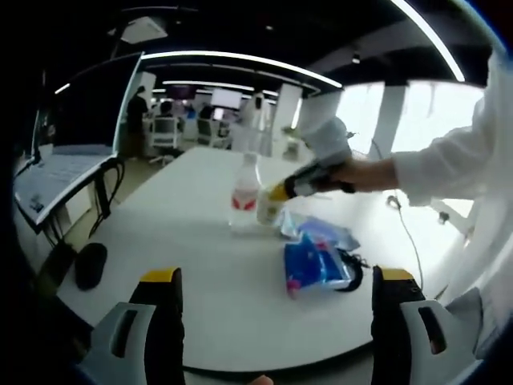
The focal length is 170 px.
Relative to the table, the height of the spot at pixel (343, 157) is 0.218 metres.
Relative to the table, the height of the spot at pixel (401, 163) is 0.248 metres.
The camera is 0.239 metres above the table.
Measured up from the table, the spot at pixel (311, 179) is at 0.163 metres.
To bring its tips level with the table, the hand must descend 0.144 metres.
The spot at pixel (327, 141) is 0.236 metres above the table.
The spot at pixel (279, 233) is 0.000 metres above the table.
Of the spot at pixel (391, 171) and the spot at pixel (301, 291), the spot at pixel (391, 171) is higher.
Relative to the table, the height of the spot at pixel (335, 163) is 0.203 metres.
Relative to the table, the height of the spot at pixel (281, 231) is 0.016 metres.
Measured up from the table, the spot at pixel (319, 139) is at 0.235 metres.
